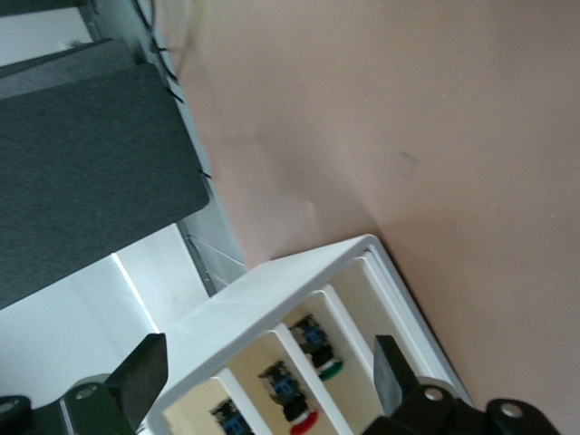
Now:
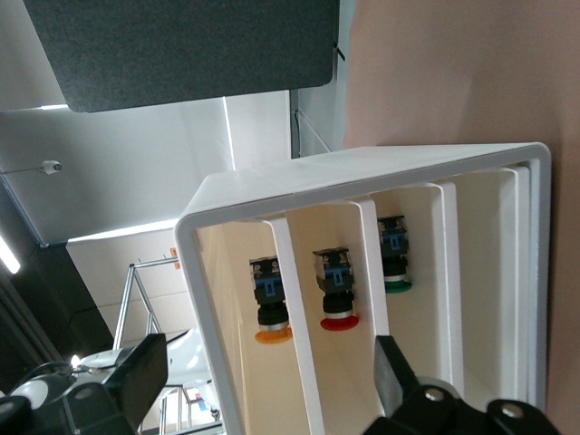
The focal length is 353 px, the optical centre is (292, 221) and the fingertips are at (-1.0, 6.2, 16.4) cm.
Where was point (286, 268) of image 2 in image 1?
[242, 403]
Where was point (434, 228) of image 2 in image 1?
[334, 317]
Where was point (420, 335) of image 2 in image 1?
[365, 396]
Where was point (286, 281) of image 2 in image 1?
[246, 413]
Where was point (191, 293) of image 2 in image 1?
out of view
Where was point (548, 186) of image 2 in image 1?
[387, 256]
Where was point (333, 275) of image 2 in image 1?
[282, 388]
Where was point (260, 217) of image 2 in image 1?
[207, 376]
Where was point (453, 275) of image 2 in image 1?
[362, 345]
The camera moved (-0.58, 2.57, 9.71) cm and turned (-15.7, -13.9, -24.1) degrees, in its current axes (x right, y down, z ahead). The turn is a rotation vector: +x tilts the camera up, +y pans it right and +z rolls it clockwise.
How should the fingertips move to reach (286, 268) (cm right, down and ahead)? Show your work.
Same point in image 1: (242, 403)
Lens distortion: small, but there's too little parallax to triangulate reliably
Depth ≈ 25.2 cm
Right of the camera = (x - centre x) × depth / focal length = (286 - 292) × 25.2 / 353 = -0.4 cm
Down from the camera = (y - centre y) × depth / focal length = (268 - 221) × 25.2 / 353 = 3.4 cm
Offset = (right, down, depth) - fingertips = (-0.4, 3.4, 25.2) - (-1.0, 6.2, 16.4) = (0.6, -2.8, 8.8) cm
Between the fingers? no
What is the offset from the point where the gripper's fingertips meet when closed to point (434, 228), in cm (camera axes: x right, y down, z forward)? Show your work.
Same point in image 1: (334, 317)
Lens distortion: small
With the camera's turn undone = (334, 317) rotated by (15.7, 13.9, 24.1) degrees = (395, 249)
Shift in x = 395 - 434 = -39 px
Pixels from centre = 395 - 292 = 103 px
Depth = (focal length × move right - pixels from centre × move ahead) / shift = (353 × (-0.58) - 103 × 9.71) / (-39) = (-204.74 - 1000.13) / (-39) = -1204.87 / (-39) = 30.9 cm
Right of the camera = (x - centre x) × depth / focal length = (434 - 292) × 30.9 / 353 = 12.4 cm
Down from the camera = (y - centre y) × depth / focal length = (228 - 221) × 30.9 / 353 = 0.6 cm
Offset = (right, down, depth) - fingertips = (12.4, 0.6, 30.9) - (-1.0, 6.2, 16.4) = (13.4, -5.6, 14.5) cm
Between the fingers? no
